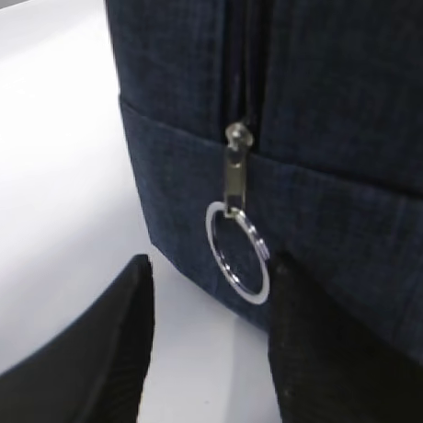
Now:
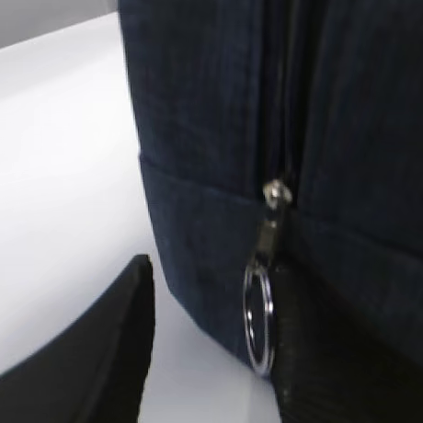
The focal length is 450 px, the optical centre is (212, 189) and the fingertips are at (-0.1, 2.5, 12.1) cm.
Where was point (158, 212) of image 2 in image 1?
[136, 152]
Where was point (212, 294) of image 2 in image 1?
[188, 239]
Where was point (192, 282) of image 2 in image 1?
[170, 228]
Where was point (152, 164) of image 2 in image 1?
[129, 103]
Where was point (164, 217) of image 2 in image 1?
[141, 157]
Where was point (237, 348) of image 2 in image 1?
[216, 289]
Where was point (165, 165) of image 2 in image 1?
[139, 105]
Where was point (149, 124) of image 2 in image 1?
[125, 61]
